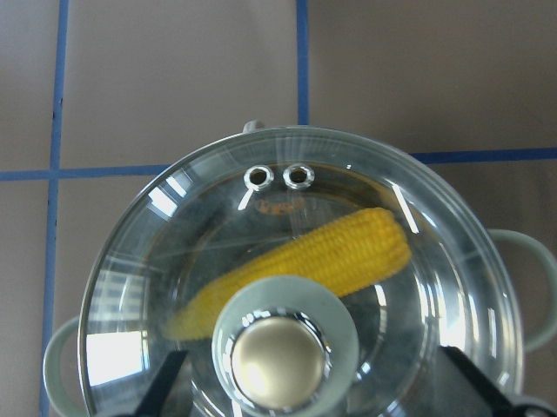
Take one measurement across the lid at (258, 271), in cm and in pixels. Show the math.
Actual size ≈ 23.0 cm
Edge pixels: (93, 272), (505, 270)
Apparent size = √((505 − 93)² + (272 − 270)²) = 412 px
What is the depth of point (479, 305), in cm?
22.1
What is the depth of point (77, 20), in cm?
40.7
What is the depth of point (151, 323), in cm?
26.1
